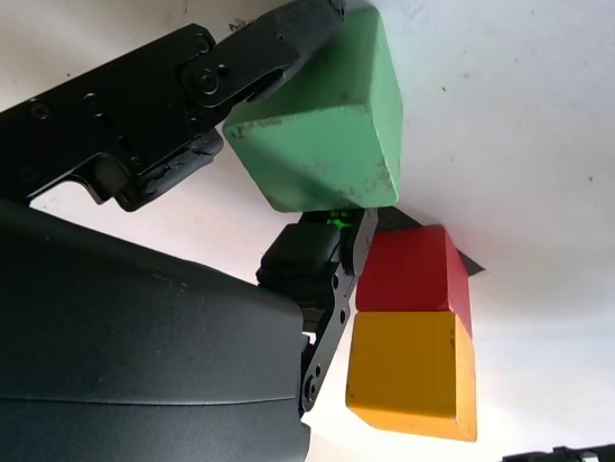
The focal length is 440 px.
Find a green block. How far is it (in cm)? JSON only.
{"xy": [317, 145], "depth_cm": 13.5}
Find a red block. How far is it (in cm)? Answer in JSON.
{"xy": [415, 270], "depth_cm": 22.1}
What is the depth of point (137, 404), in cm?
6.2
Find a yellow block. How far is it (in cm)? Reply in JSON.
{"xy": [411, 367], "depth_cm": 19.2}
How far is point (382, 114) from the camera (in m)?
0.132
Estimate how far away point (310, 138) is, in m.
0.134
